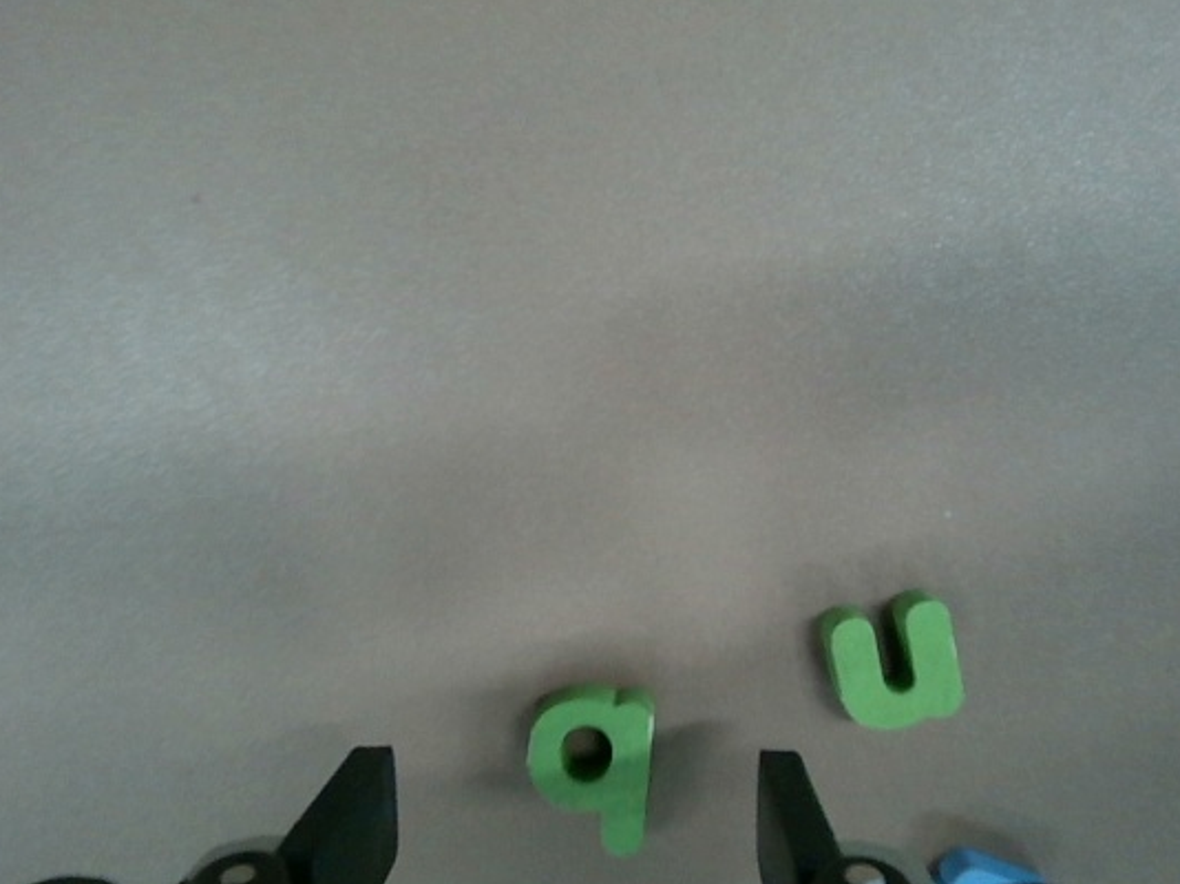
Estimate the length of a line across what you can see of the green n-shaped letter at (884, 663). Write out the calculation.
Physical size: about 2.3 cm
Edge pixels: (832, 676), (954, 648)
Apparent size = sqrt((954 - 832)^2 + (676 - 648)^2) = 125 px
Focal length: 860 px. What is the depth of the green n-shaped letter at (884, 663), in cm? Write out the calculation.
Distance = focal length * physical size / apparent size = 860 * 2.3 / 125 = 15.8 cm
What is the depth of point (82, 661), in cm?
17.0
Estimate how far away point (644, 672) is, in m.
0.170
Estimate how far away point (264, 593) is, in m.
0.167
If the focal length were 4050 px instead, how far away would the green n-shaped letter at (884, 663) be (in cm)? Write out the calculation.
Distance = focal length * physical size / apparent size = 4050 * 2.3 / 125 = 74.5 cm
